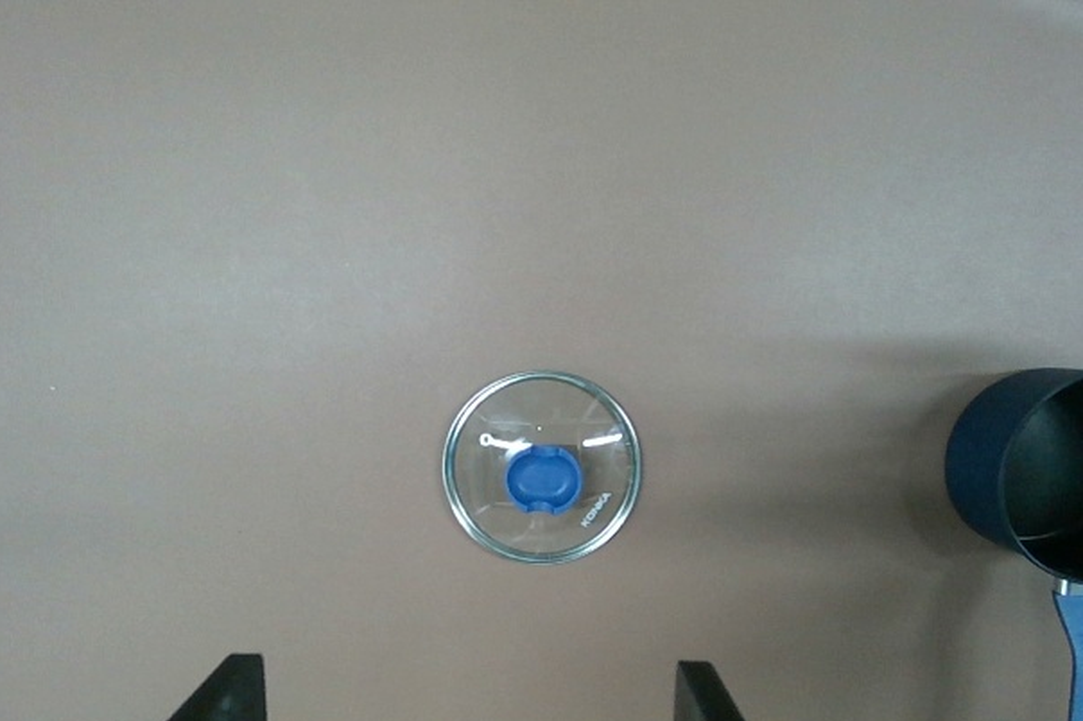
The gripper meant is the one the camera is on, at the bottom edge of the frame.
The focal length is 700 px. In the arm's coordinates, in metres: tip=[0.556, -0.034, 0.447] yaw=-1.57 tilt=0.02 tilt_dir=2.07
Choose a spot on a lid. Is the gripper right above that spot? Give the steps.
Lid: at (544, 469)
Going straight down, the gripper lands at: (512, 468)
Gap right in the picture ≈ 0.025 m
Gap up in the picture ≈ 0.000 m
Picture right, in the arm's axes = (cos(yaw), sin(yaw)) = (cos(-1.57), sin(-1.57)) = (0.001, -1.000)
Picture up, in the arm's axes = (-sin(yaw), cos(yaw)) = (1.000, 0.001)
Move = gap right × picture right + gap up × picture up = 0.025 × (0.001, -1.000) + 0.000 × (1.000, 0.001) = (0.000, -0.025) m
New position = tip + move = (0.556, -0.034) + (0.000, -0.025) = (0.556, -0.059) m
Length of the move = √(0.000² + (-0.025)²) = 0.025 m
Lined up (within 0.02 m)? 0.025 ≥ 0.02, so no
